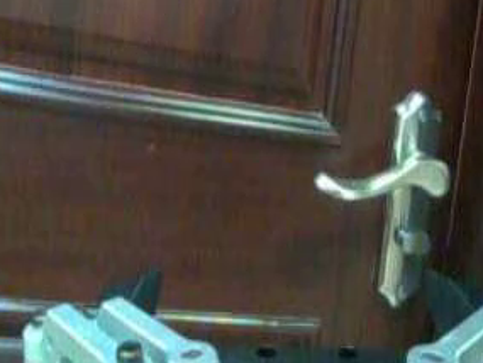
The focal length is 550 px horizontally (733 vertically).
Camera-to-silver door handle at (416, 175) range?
44.4 cm
